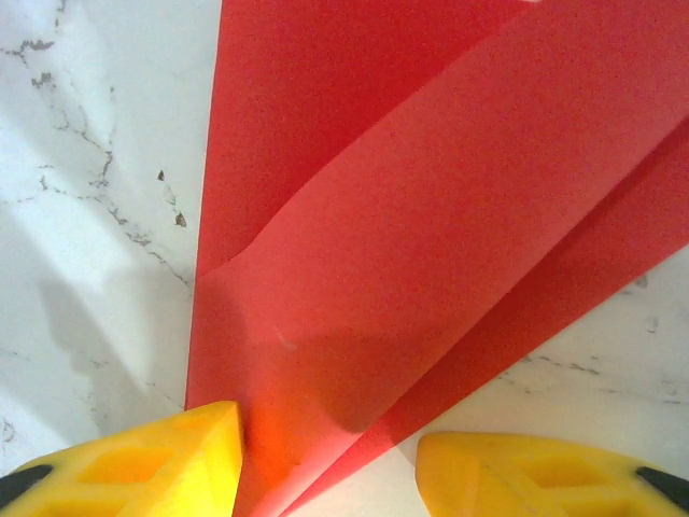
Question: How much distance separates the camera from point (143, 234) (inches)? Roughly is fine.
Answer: Around 3 in.

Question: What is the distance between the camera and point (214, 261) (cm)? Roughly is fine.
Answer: Around 8 cm.

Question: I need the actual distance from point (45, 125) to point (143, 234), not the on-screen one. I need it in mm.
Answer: Around 29 mm.

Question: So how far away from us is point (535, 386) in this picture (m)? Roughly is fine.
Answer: Around 0.06 m.

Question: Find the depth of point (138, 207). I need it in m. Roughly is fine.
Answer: Around 0.08 m.

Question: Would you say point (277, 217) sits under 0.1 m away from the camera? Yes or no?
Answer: Yes.

